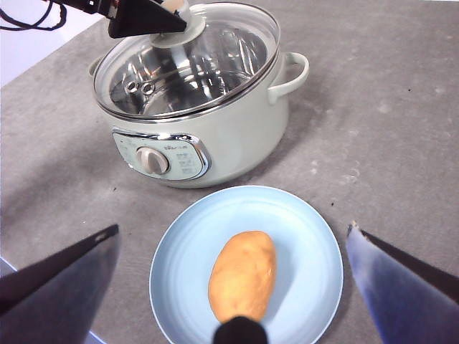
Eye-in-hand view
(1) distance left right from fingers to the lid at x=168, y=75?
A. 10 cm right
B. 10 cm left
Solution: B.
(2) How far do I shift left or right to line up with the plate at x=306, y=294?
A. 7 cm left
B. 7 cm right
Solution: B.
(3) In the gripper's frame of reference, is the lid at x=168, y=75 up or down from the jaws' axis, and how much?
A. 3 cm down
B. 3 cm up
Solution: B.
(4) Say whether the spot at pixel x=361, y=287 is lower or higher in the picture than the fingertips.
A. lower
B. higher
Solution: A.
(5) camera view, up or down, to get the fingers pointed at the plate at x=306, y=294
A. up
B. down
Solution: B.
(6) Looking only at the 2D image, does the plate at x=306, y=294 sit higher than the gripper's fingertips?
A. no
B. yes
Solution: A.
